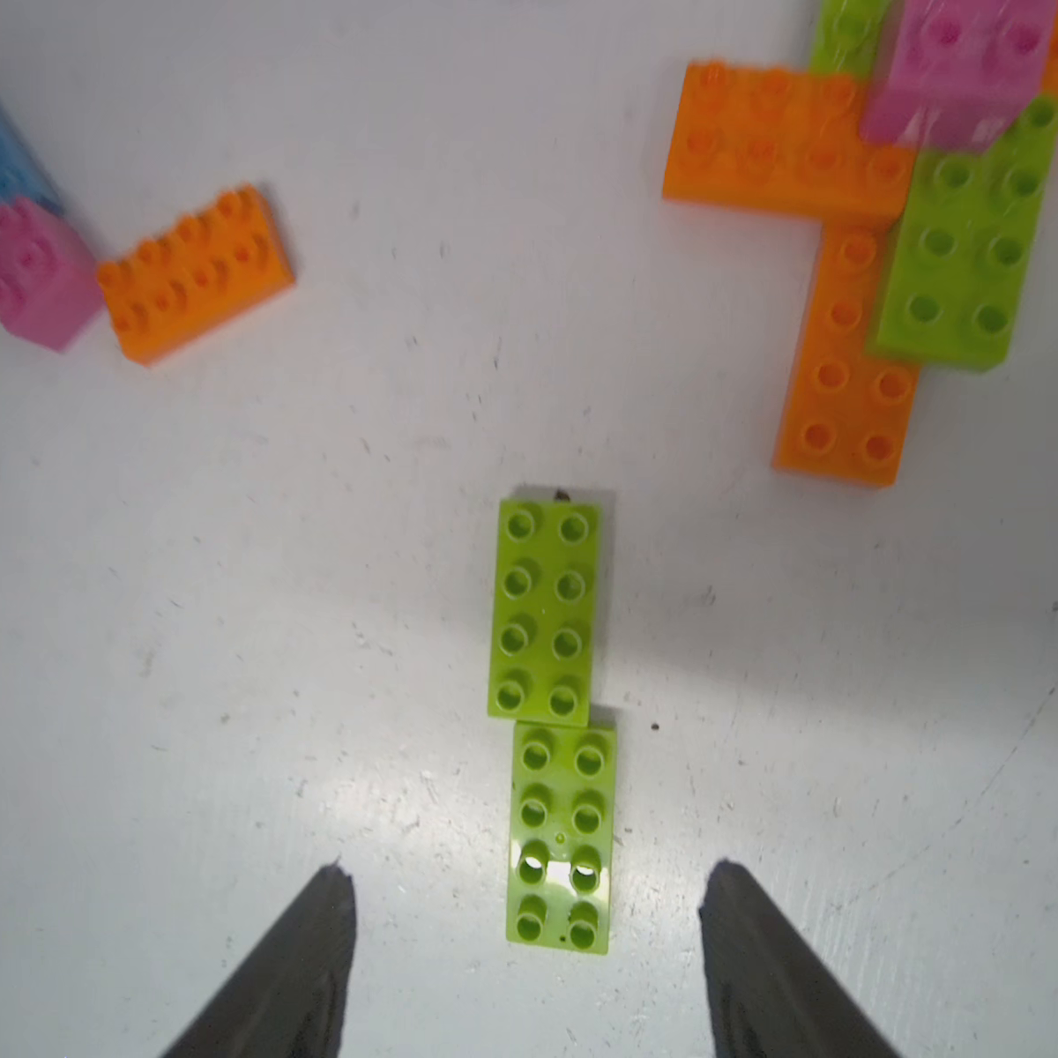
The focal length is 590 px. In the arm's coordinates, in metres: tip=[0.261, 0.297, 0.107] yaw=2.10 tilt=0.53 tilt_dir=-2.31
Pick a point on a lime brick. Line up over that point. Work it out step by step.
Lime brick: pixel (562, 758)
Where the gripper would land: (536, 735)
Error right in the picture ≈ 0.008 m
Error up in the picture ≈ -0.007 m
Picture right, in the arm's axes = (cos(yaw), sin(yaw)) = (cos(2.10), sin(2.10)) = (-0.505, 0.863)
Picture up, in the arm's axes = (-sin(yaw), cos(yaw)) = (-0.863, -0.505)
Move = error right × picture right + error up × picture up = 0.008 × (-0.505, 0.863) + (-0.007) × (-0.863, -0.505) = (0.002, 0.010) m
Goal = tip + move = (0.261, 0.297) + (0.002, 0.010) = (0.263, 0.307) m
Length of the move = √(0.002² + 0.010²) = 0.010 m
Lined up before the move (within 0.02 m)? 0.010 < 0.02, so yes
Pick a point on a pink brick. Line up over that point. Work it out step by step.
Pink brick: pixel (26, 262)
Where the gripper would land: (536, 735)
Error right in the picture ≈ -0.169 m
Error up in the picture ≈ 0.141 m
Picture right, in the arm's axes = (cos(yaw), sin(yaw)) = (cos(2.10), sin(2.10)) = (-0.505, 0.863)
Picture up, in the arm's axes = (-sin(yaw), cos(yaw)) = (-0.863, -0.505)
Move = error right × picture right + error up × picture up = -0.169 × (-0.505, 0.863) + 0.141 × (-0.863, -0.505) = (-0.036, -0.217) m
Goal = tip + move = (0.261, 0.297) + (-0.036, -0.217) = (0.225, 0.080) m
Length of the move = √((-0.036)² + (-0.217)²) = 0.220 m
Lined up before the move (within 0.02 m)? 0.220 ≥ 0.02, so no
